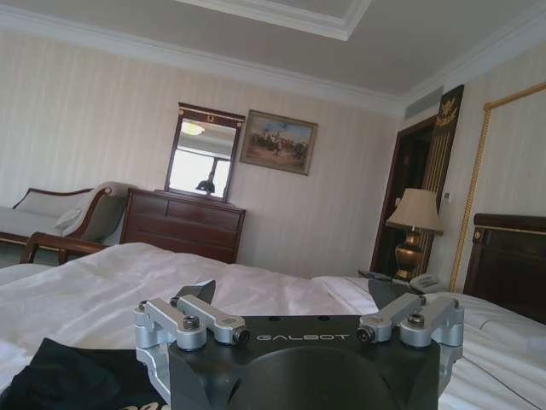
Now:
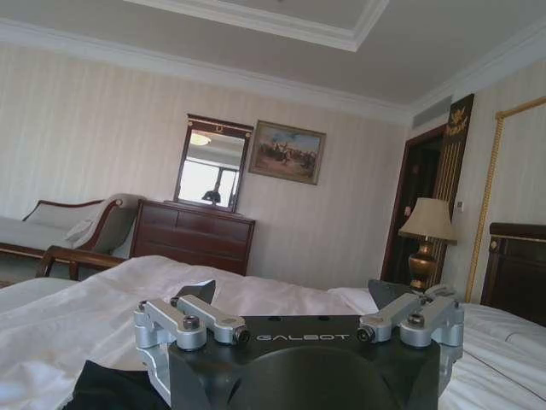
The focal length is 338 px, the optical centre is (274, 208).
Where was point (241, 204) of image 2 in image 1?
[231, 194]
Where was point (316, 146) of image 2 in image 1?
[307, 136]
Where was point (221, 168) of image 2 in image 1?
[215, 158]
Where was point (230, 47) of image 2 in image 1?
[221, 35]
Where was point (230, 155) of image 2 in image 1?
[223, 145]
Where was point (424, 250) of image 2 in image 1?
[411, 241]
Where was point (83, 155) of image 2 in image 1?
[73, 143]
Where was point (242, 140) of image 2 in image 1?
[234, 130]
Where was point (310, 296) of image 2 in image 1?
[291, 284]
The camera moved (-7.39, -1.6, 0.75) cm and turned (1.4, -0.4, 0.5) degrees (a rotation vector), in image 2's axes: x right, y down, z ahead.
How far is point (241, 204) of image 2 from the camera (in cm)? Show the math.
Match in image 1: (231, 194)
Lens distortion: small
With the camera's turn undone = (231, 194) rotated by (-1.4, 0.4, -0.5) degrees = (233, 203)
Parallax in x = 233 − 241 = -8 px, too small to triangulate
Depth by eye ≈ 365.5 cm
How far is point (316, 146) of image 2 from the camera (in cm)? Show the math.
Match in image 1: (307, 136)
Lens distortion: small
With the camera's turn undone = (307, 136) rotated by (-1.4, 0.4, -0.5) degrees = (309, 144)
Parallax in x = 309 − 316 = -7 px, too small to triangulate
Depth by eye ≈ 370.8 cm
